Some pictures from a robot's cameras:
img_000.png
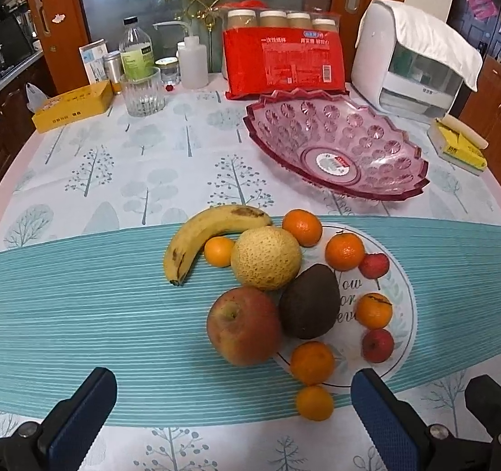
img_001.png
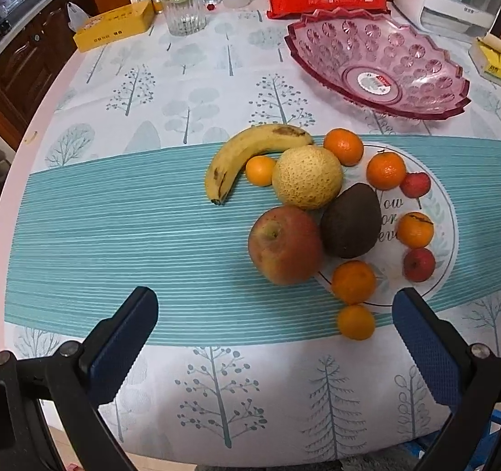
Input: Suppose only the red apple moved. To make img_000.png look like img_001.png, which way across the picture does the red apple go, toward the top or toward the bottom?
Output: toward the top
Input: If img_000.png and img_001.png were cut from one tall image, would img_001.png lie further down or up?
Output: down
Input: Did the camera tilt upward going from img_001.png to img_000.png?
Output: yes
